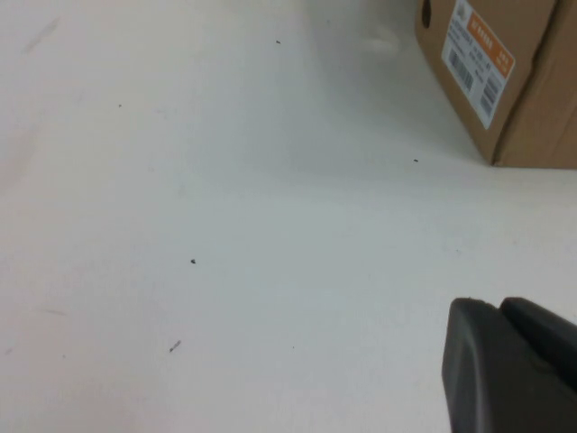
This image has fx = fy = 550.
Q1. Range to the spot at column 18, row 191? Report lengths in inches. Answer in JSON.
A1. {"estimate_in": 11.6}

Q2. What's the distance from my viewpoint to the spot at column 175, row 381? Report lengths in inches. Answer in JSON.
A2. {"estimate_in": 8.7}

Q3. Can you tell me which is farther away, the spot at column 328, row 105 or the spot at column 107, row 273? Answer in JSON.
A3. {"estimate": "spot at column 328, row 105"}

Q4. Would you say the spot at column 476, row 395 sits under 2 inches away from the camera? Answer in JSON.
A4. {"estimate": false}

